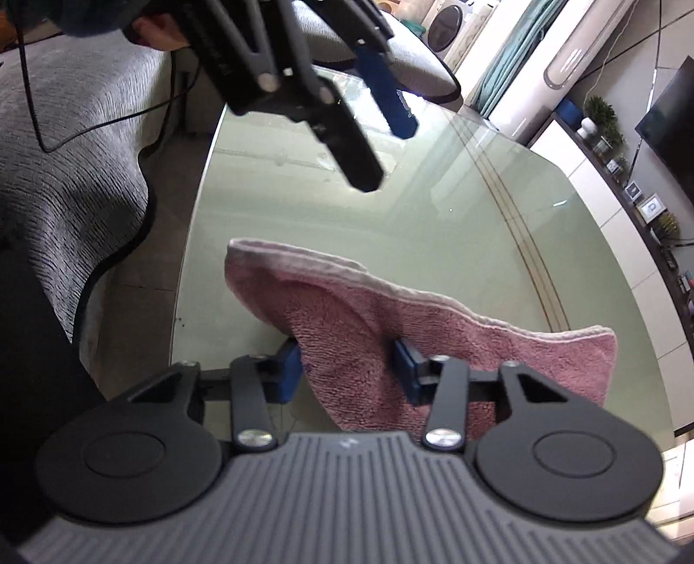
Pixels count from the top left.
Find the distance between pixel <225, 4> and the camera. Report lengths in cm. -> 8.7 centimeters
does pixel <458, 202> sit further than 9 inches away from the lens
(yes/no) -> yes
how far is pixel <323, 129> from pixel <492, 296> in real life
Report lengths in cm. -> 18.3 centimeters
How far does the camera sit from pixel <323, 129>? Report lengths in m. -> 0.141 meters
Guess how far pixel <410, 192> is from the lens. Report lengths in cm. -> 27.3 centimeters
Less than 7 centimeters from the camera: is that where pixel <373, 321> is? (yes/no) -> no
